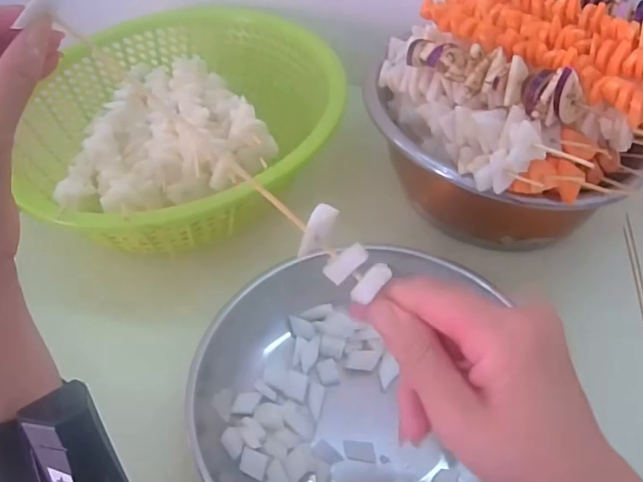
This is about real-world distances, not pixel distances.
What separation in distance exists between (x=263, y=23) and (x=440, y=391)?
45.3cm

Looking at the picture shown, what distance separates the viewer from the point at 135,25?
53.0 centimetres

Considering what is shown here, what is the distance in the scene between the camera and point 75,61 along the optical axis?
53.3 centimetres

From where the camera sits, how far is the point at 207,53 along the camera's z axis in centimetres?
58.7

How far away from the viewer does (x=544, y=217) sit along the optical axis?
0.447 m

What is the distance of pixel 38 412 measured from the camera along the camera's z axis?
0.195 metres

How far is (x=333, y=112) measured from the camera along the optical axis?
453mm

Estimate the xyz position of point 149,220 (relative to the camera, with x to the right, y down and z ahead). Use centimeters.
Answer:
(-11.8, -1.6, 37.7)

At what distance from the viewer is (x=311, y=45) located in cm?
52.7

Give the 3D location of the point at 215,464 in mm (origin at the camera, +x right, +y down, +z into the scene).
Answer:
(-68, 139, 333)

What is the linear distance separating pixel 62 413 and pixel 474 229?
35.9 centimetres

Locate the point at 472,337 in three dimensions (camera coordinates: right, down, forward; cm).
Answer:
(5.6, 3.5, 20.2)

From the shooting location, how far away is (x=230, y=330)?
39.0 centimetres

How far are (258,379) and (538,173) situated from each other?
240 mm

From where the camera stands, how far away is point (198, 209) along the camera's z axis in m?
0.398
